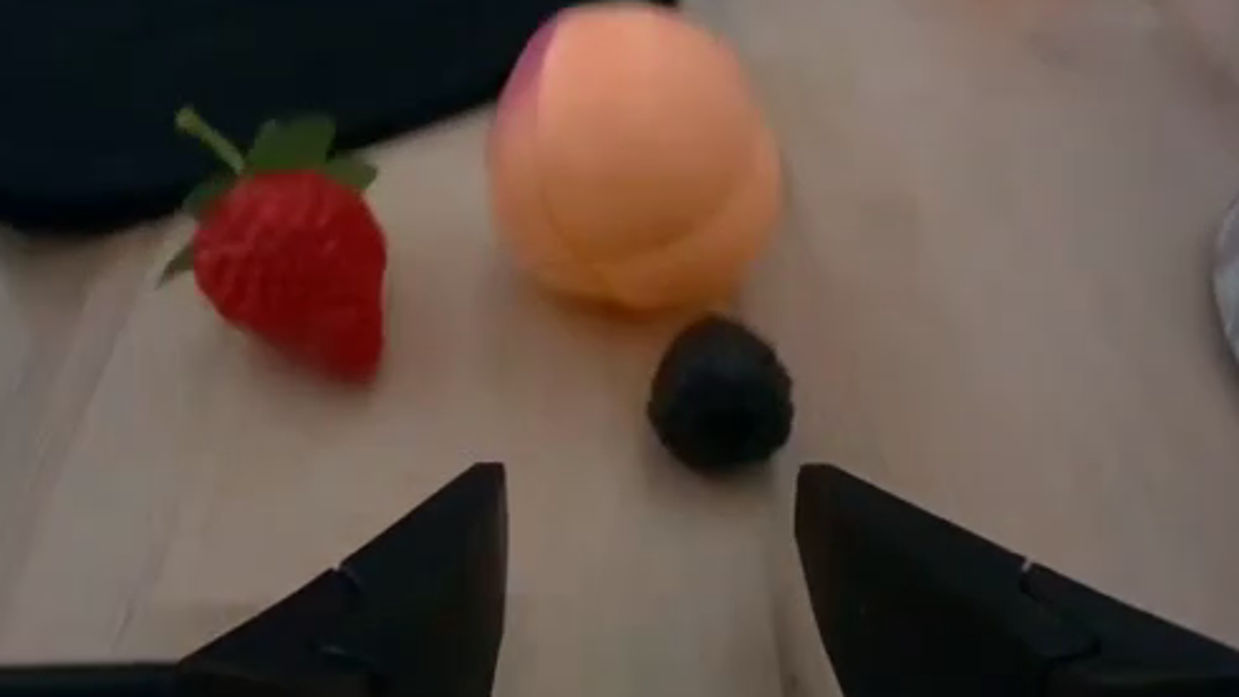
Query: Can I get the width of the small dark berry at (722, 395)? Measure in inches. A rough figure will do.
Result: ~1 inch
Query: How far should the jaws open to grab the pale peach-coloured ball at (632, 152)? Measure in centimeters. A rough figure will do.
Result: ~5 centimeters
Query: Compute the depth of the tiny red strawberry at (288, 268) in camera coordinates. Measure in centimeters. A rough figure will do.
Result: ~13 centimeters
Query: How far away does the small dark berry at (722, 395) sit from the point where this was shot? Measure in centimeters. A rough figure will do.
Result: ~12 centimeters
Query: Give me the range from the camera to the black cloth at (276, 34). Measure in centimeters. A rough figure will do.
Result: ~20 centimeters
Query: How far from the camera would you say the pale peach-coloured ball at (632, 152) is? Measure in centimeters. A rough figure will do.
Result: ~12 centimeters
